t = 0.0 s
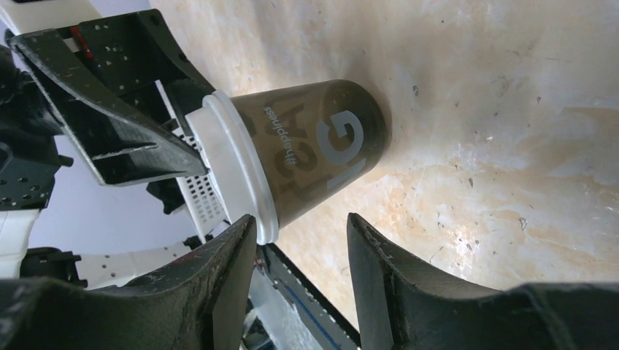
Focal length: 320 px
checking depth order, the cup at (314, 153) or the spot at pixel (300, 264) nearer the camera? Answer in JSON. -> {"answer": "cup at (314, 153)"}
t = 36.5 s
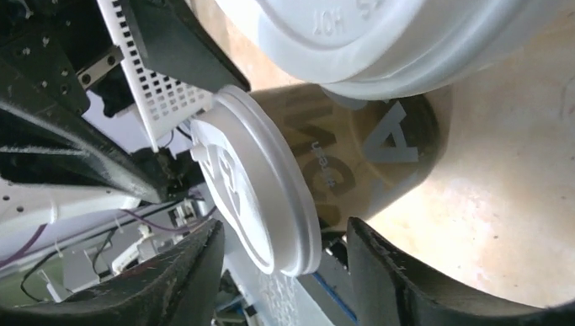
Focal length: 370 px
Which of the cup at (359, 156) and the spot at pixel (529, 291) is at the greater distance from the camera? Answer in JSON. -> {"answer": "spot at pixel (529, 291)"}
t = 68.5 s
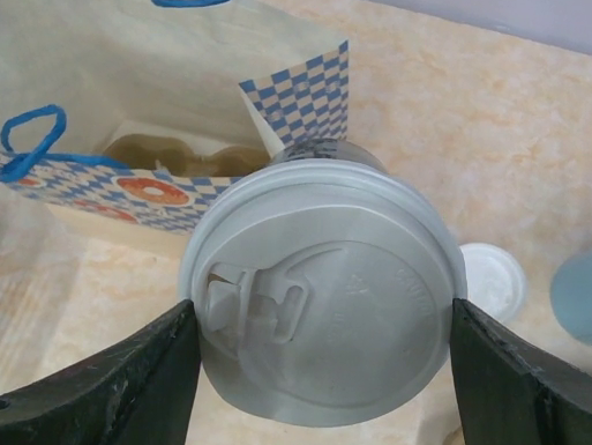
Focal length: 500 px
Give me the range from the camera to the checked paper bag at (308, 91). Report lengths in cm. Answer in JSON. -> {"answer_cm": 35.6}
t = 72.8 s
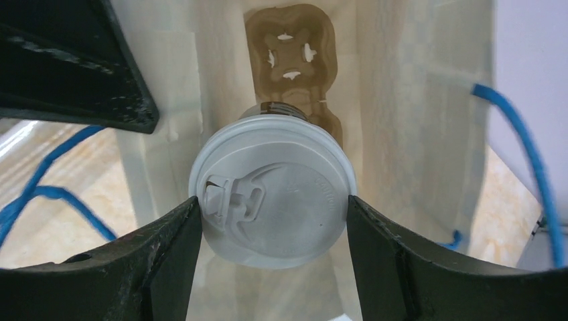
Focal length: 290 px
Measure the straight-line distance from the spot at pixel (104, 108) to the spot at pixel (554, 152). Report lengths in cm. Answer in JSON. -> {"answer_cm": 69.5}
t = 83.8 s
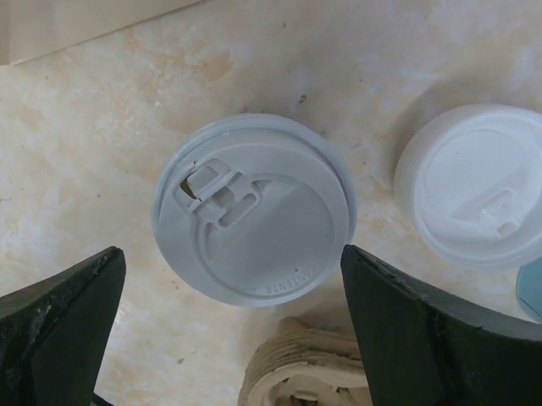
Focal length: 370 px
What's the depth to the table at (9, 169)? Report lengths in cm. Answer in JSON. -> {"answer_cm": 23.9}
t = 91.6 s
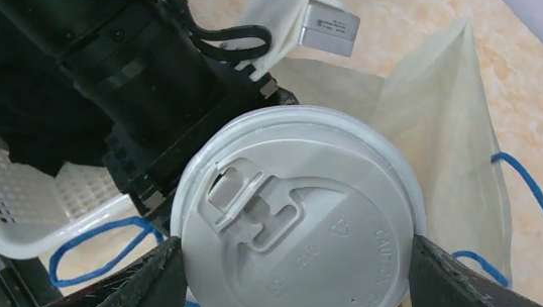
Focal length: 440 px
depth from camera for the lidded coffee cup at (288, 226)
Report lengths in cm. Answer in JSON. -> {"answer_cm": 13.7}
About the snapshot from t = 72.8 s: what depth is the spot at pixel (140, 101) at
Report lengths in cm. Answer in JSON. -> {"answer_cm": 13.3}
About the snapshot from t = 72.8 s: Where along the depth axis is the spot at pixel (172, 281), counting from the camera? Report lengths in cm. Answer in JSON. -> {"answer_cm": 10.0}
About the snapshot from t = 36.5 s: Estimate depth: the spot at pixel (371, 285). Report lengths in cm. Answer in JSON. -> {"answer_cm": 10.5}
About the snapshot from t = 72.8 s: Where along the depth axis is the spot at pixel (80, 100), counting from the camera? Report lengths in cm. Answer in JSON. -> {"answer_cm": 11.1}
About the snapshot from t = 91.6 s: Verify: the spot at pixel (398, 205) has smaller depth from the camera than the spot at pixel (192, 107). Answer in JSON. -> {"answer": true}
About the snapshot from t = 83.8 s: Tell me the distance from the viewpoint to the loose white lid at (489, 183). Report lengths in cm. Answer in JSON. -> {"answer_cm": 22.7}
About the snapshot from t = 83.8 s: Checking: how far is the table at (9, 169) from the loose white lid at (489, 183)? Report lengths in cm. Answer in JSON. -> {"answer_cm": 31.1}
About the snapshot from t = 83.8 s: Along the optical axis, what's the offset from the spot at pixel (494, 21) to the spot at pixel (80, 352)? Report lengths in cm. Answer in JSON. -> {"answer_cm": -12.3}
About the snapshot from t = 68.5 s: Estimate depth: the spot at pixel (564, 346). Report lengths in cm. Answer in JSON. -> {"answer_cm": 51.6}
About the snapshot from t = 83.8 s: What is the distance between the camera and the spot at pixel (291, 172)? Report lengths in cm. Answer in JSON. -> {"answer_cm": 14.3}
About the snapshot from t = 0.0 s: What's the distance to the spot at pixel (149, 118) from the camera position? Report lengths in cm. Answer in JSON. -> {"answer_cm": 19.6}
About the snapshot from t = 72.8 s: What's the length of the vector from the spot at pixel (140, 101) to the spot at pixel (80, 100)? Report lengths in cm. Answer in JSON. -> {"answer_cm": 2.6}
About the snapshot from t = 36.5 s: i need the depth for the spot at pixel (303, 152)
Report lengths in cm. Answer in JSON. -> {"answer_cm": 12.7}
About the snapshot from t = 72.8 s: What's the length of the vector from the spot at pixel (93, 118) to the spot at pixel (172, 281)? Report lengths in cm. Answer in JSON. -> {"answer_cm": 7.4}
